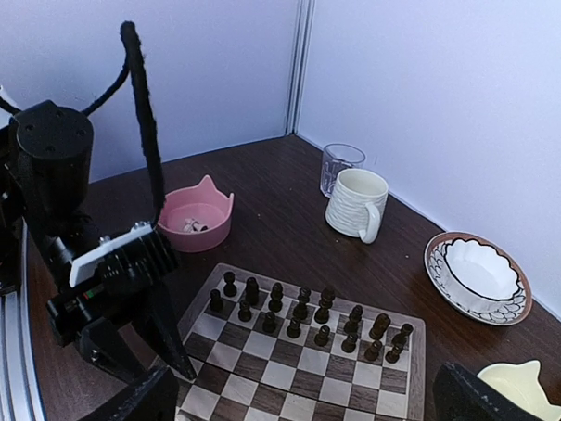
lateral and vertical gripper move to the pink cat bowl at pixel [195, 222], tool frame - 18 cm left / 12 cm down
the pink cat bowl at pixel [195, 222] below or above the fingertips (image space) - above
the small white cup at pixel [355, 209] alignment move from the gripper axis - 8 cm right / 10 cm down
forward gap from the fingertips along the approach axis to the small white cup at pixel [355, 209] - 41 cm
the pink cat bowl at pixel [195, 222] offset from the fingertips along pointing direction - 39 cm
